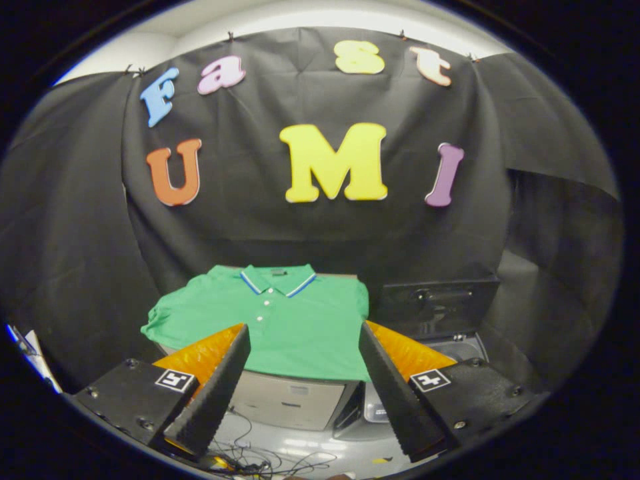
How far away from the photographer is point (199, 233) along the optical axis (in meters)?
0.93

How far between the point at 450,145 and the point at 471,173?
18.0 centimetres

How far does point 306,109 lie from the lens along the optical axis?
27.53 inches

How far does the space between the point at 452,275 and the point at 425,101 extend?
96.9 centimetres

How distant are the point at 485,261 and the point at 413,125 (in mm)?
813

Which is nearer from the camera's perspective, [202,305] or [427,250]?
[202,305]

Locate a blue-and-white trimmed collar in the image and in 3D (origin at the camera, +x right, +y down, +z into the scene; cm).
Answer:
(295,284), at (-5.3, 10.9, 45.0)

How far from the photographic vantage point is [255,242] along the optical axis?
0.95 m

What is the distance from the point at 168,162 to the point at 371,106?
961mm

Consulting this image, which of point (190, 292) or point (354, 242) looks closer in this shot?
point (190, 292)

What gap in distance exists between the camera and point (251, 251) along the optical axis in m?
0.97

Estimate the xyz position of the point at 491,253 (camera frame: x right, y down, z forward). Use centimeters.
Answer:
(87.4, 7.0, 82.1)

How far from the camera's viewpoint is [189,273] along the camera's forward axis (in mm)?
976

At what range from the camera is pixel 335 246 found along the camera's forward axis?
3.150 ft

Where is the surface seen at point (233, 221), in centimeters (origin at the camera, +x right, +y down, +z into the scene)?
(-39.0, -9.9, 90.9)

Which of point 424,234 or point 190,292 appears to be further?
point 424,234

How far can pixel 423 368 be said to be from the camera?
0.08 m

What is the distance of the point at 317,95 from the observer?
2.197ft

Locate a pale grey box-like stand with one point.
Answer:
[285,401]
